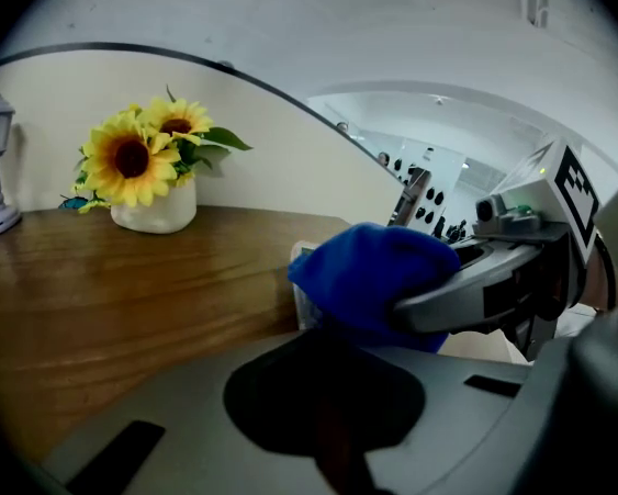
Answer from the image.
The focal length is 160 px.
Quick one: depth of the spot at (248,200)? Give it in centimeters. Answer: The spot at (248,200) sits about 36.7 cm away.
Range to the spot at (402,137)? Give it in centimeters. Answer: Depth: 279.9 cm.
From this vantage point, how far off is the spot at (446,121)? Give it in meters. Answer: About 2.056 m.
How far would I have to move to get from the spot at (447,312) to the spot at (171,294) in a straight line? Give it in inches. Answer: 8.1 in or so.
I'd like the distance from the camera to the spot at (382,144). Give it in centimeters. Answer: 313.2 cm from the camera.
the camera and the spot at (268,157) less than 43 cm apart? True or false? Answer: true
